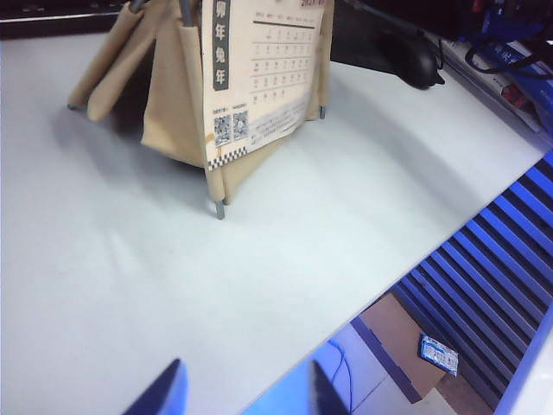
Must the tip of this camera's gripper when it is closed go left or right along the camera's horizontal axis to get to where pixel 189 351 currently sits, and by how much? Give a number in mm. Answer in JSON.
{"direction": "left", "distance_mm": 42}

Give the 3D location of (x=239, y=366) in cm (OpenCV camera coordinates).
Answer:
(-2.4, 8.7, 21.7)

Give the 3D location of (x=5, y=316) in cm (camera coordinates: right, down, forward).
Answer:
(-13.5, 5.2, 19.0)

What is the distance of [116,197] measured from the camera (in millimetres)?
256

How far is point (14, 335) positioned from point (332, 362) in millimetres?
1088

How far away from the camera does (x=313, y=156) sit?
1.200 ft

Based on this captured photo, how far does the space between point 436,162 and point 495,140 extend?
0.527 feet

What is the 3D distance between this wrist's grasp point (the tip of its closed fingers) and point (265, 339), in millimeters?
143

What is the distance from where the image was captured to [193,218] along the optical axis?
0.882ft

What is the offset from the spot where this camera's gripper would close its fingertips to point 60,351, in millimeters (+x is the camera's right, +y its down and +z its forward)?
(-99, 31, 95)

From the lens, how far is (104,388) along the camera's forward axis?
18.7 centimetres

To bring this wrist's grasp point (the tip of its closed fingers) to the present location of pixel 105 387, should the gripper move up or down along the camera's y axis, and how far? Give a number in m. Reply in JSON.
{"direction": "down", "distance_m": 0.047}

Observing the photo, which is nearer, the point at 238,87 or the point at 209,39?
the point at 209,39

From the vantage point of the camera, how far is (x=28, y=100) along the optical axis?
0.920 feet

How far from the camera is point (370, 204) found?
35.1cm

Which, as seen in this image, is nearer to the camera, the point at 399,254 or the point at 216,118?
the point at 216,118

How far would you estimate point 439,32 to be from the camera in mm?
297

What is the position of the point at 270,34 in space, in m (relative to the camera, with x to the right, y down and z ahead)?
(-0.009, -0.112, 0.252)

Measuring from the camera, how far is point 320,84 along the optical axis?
0.356 m

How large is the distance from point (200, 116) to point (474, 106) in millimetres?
512

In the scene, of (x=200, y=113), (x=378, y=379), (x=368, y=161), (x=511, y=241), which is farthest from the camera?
(x=378, y=379)

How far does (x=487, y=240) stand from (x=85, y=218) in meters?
1.075

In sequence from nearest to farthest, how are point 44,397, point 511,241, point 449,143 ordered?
point 44,397 < point 449,143 < point 511,241

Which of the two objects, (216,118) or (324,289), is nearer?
(216,118)

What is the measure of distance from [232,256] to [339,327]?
8.4cm

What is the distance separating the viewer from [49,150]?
26.0cm

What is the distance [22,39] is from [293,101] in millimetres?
226
